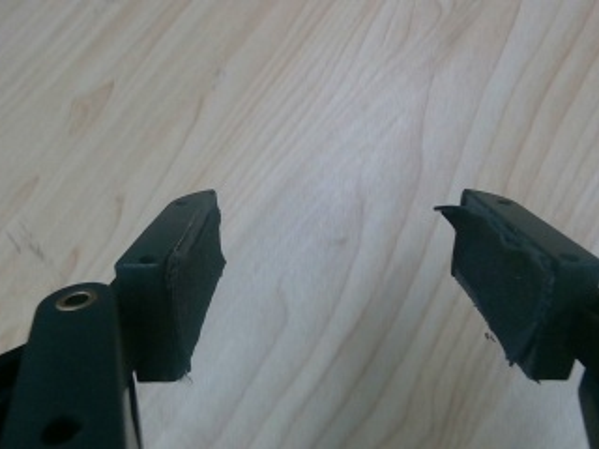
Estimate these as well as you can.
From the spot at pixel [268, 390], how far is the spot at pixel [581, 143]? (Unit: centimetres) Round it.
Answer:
15 centimetres.
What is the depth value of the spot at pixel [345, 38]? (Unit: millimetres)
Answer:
197 millimetres.
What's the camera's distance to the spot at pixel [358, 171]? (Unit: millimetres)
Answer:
170 millimetres.
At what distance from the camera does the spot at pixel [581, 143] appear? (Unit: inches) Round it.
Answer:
6 inches.
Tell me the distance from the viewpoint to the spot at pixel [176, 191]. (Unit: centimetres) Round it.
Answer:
20 centimetres.
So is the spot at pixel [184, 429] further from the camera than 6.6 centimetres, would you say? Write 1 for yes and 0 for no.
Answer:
1
